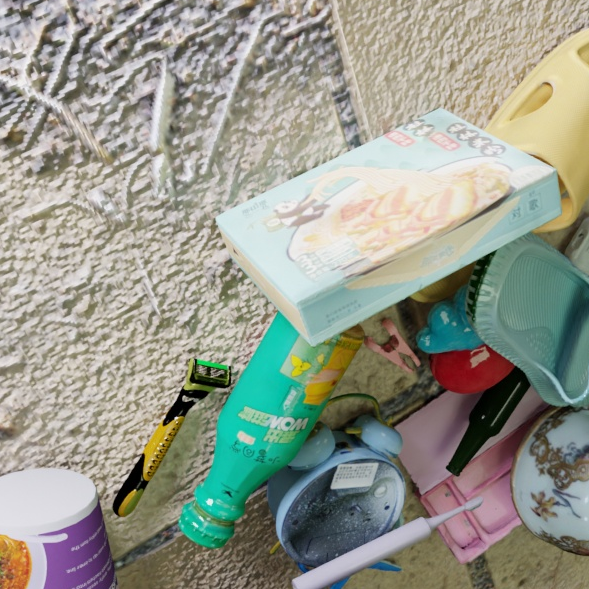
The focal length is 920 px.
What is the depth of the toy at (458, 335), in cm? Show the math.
Edges: (436, 303), (485, 390)
Actual size ≈ 8.4 cm
Size in pixels = √((485 - 436)² + (390 - 303)²) = 100 px
Depth = focal length · actual size / size in pixels = 920 · 8.4 / 100 = 77.3 cm
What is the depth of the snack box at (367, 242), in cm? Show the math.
Edges: (262, 292), (535, 156)
Actual size ≈ 20.7 cm
Size in pixels = √((535 - 262)² + (292 - 156)²) = 305 px
Depth = focal length · actual size / size in pixels = 920 · 20.7 / 305 = 62.4 cm
